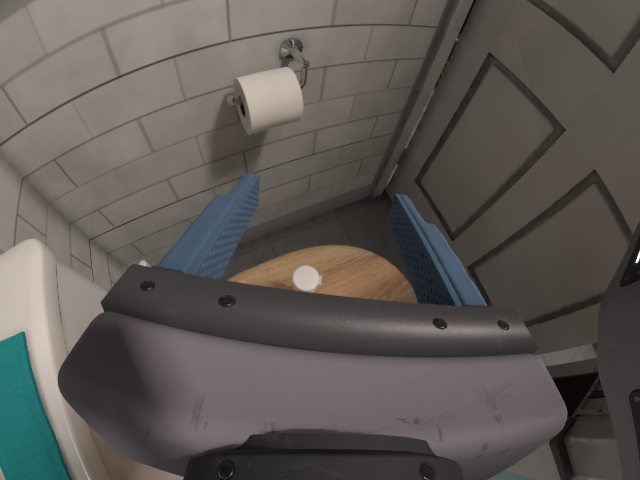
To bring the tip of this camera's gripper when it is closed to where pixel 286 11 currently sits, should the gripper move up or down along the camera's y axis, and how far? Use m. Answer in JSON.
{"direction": "up", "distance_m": 0.369}

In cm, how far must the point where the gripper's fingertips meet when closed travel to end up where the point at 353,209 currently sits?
103.9

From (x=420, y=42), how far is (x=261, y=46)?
0.402m

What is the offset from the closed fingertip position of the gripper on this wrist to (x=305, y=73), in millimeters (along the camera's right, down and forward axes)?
(-30, -271, 261)

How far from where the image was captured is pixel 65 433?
0.473 ft

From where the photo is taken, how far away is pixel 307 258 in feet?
2.054

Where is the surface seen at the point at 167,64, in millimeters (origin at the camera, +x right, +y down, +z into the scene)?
(-259, -298, 386)

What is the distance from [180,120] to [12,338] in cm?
48.3

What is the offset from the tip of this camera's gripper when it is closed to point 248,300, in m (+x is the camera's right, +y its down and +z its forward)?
(-0.023, 0.045, -0.132)

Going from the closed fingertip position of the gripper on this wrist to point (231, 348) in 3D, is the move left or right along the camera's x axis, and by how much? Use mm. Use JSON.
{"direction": "left", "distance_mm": 23}

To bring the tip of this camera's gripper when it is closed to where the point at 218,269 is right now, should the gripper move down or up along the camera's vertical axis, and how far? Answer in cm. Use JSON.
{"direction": "down", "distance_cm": 4.3}

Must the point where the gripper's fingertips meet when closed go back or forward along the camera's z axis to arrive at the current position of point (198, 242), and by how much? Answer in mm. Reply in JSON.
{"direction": "back", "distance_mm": 94}

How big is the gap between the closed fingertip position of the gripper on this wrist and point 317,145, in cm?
63.4

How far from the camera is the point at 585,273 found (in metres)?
0.490

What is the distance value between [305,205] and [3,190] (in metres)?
0.939

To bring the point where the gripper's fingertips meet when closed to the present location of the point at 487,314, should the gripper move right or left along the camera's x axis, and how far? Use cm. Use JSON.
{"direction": "right", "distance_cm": 4.9}

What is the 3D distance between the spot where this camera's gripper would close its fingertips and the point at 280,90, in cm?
33.6

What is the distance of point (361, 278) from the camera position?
617 mm

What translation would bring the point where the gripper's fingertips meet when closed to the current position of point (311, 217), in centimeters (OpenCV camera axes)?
(-3.9, -6.3, 98.6)

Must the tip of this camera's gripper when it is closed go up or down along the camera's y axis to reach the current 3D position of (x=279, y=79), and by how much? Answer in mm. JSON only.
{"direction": "up", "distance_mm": 246}
